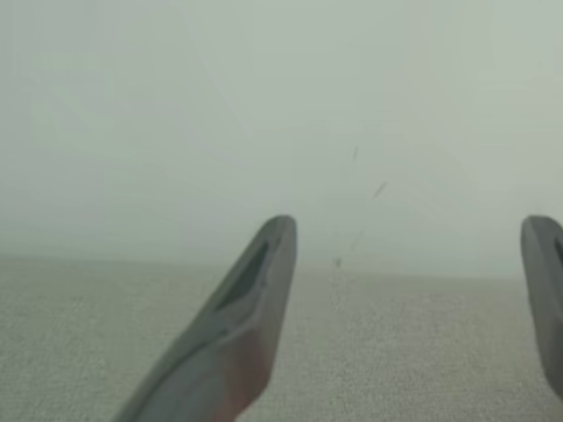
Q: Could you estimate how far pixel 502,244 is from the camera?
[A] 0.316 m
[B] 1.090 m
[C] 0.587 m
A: C
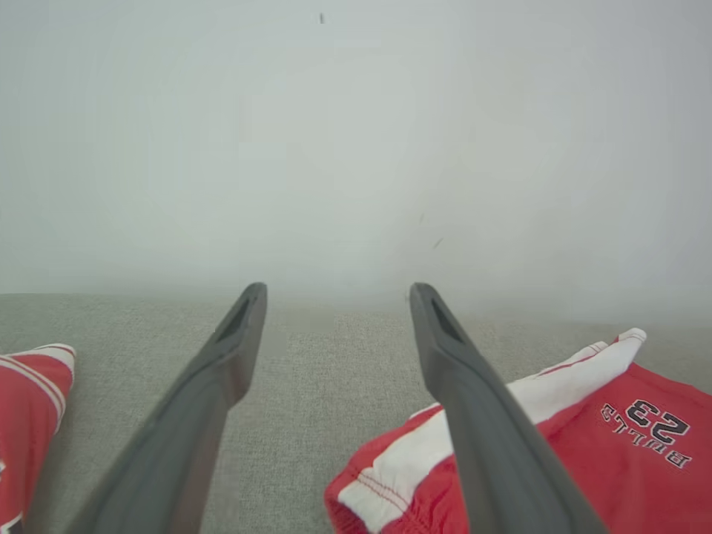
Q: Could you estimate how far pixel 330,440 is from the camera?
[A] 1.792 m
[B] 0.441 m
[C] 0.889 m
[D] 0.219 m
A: D
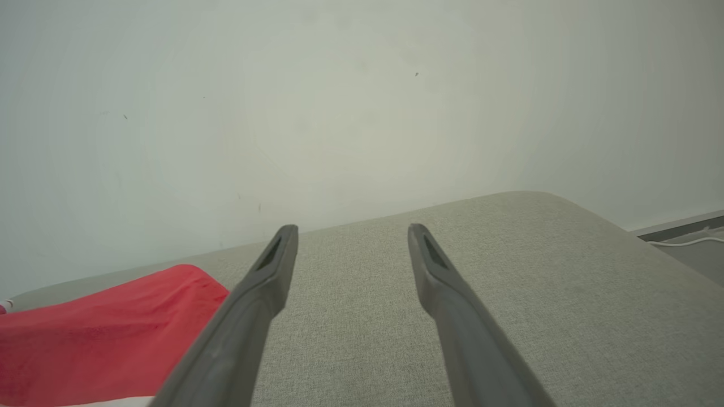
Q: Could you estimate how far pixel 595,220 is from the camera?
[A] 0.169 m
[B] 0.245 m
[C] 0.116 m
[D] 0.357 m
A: D
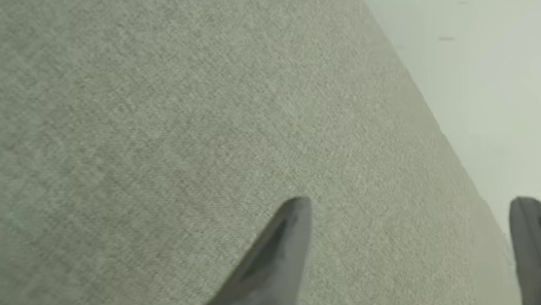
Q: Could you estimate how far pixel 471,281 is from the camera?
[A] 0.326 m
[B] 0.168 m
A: A
